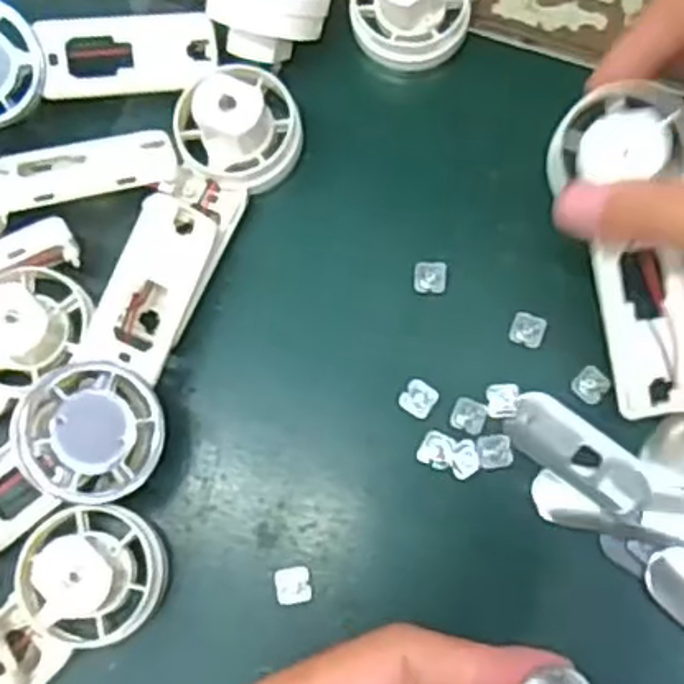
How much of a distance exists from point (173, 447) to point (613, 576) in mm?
143

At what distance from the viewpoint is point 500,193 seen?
0.311m

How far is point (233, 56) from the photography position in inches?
12.39

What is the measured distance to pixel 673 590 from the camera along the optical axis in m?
0.281

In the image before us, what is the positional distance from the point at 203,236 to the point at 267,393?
0.053 m

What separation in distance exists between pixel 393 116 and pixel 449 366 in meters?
0.088

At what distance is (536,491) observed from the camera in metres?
0.289

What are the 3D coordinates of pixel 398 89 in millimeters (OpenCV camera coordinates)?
(19, -86, 322)

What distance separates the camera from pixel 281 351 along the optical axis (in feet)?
1.004

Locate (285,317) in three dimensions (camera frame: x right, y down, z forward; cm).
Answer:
(-1.8, -0.8, 30.8)

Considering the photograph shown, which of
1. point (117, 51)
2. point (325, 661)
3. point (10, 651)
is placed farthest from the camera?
point (117, 51)

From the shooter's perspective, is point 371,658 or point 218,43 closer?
point 371,658

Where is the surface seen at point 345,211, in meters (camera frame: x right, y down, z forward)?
(0.001, -0.043, 0.314)

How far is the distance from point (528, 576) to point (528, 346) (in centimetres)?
7.0

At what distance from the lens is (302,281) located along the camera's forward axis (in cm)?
31.0

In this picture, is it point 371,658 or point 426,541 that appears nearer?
point 371,658

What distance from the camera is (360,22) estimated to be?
1.027 ft

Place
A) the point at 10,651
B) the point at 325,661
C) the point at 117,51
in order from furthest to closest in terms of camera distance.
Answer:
1. the point at 117,51
2. the point at 10,651
3. the point at 325,661

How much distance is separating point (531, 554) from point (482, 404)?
0.047m

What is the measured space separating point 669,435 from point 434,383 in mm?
74

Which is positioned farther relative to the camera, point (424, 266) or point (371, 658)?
point (424, 266)

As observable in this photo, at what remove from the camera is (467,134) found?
0.317 m

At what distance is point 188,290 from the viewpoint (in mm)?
295
